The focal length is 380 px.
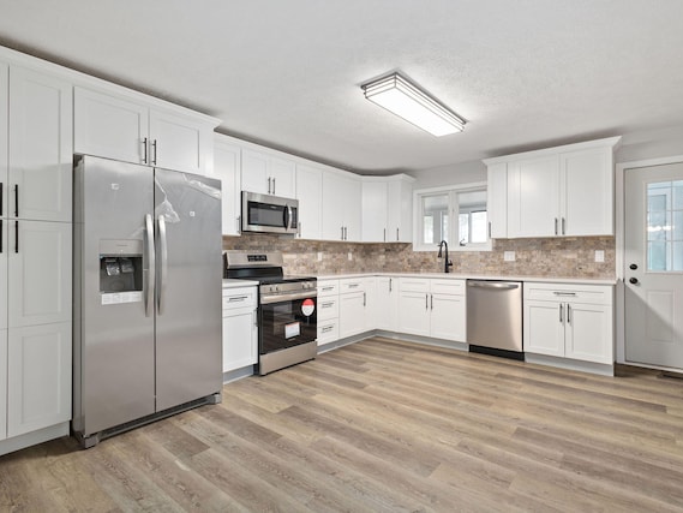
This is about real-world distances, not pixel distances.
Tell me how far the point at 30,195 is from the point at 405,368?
10.8 ft

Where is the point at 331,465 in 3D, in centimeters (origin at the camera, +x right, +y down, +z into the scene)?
(-5, 114, 207)

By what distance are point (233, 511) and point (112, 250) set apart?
5.54 feet

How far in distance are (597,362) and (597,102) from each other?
7.73 ft

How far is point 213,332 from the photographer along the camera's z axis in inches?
115

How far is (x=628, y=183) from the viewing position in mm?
3925

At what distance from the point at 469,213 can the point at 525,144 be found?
113 centimetres

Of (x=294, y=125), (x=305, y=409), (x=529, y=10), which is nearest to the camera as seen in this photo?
(x=529, y=10)

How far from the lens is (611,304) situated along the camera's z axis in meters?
3.53

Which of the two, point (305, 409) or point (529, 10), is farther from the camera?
point (305, 409)

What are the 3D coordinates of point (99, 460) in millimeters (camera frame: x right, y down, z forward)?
(-1367, 1151, 2140)

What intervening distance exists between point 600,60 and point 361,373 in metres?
3.06

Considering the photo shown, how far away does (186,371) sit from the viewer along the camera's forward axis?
2769 mm

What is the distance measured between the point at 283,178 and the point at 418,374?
251 centimetres

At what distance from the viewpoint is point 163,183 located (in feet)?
8.64

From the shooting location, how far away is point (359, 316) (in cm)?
484

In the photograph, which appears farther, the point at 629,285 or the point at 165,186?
the point at 629,285

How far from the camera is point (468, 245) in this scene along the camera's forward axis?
5.03m

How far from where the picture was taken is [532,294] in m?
3.95

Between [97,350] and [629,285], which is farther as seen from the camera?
[629,285]

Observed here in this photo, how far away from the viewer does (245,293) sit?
11.3 ft

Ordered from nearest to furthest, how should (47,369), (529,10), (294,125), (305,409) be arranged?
(529,10) → (47,369) → (305,409) → (294,125)

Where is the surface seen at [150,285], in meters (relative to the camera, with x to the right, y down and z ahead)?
(-1.27, 0.19, 2.53)
